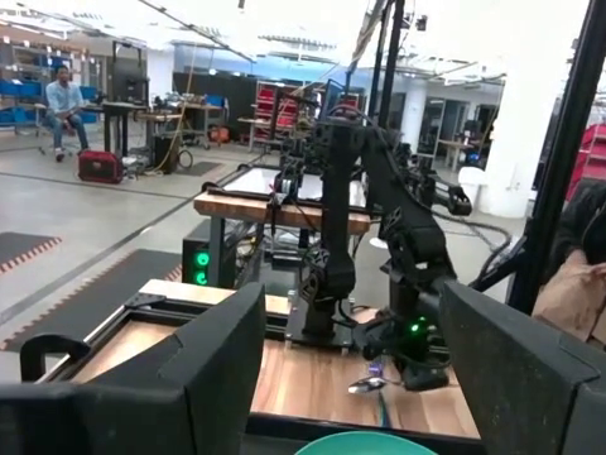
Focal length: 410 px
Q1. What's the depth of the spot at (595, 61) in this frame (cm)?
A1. 60.5 cm

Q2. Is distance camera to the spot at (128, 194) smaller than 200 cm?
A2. nope

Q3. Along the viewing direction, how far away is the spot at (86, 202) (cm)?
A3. 454.6 cm

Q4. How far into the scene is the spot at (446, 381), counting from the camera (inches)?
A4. 22.2 in

